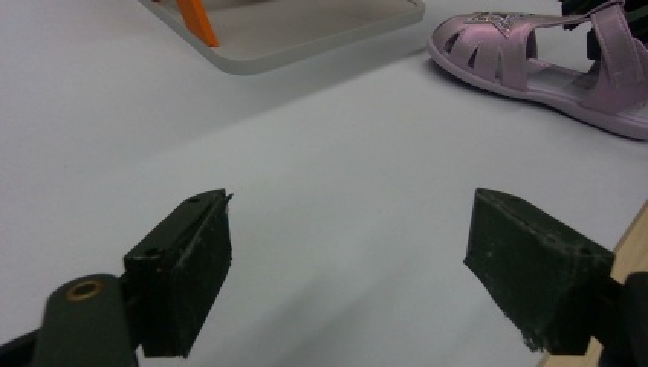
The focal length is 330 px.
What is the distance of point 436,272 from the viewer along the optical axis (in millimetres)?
150

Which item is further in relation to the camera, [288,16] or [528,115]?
[288,16]

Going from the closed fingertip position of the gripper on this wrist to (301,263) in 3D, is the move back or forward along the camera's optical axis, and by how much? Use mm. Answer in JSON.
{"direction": "forward", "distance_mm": 33}

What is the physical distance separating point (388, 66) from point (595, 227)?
0.184 meters

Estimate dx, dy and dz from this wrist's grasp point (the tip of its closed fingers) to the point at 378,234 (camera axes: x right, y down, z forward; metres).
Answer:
(0.017, 0.017, 0.048)

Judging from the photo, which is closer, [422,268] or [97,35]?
[422,268]

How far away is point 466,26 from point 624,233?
0.560 feet

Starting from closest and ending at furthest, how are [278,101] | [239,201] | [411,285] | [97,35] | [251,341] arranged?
[251,341], [411,285], [239,201], [278,101], [97,35]

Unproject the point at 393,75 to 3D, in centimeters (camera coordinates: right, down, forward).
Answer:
(5.7, -8.8, 27.0)

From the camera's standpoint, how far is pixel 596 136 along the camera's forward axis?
0.238 meters

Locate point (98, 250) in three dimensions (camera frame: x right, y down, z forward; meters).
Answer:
(-0.097, 0.028, 0.142)

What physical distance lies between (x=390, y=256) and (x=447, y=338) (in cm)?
4.0

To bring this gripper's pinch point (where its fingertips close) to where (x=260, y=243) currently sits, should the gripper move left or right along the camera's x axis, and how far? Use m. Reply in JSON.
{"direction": "left", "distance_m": 0.039}

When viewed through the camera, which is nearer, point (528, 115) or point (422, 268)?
point (422, 268)

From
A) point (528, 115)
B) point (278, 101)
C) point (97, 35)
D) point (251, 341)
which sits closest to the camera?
point (251, 341)

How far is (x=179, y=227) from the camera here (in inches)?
2.99

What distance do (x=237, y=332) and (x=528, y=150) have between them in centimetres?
20.8

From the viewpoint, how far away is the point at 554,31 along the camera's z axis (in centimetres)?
37.7

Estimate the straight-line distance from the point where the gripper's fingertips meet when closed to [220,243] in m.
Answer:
0.045

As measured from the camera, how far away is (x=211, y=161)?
18.5cm

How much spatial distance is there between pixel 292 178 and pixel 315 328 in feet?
0.265

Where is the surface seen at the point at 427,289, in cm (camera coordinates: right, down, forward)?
(4.5, 4.6, 14.4)

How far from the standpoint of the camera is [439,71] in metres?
0.284

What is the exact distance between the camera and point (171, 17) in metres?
0.285

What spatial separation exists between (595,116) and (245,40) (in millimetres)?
271

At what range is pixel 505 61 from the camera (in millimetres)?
246

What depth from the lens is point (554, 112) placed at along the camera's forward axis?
0.838 feet
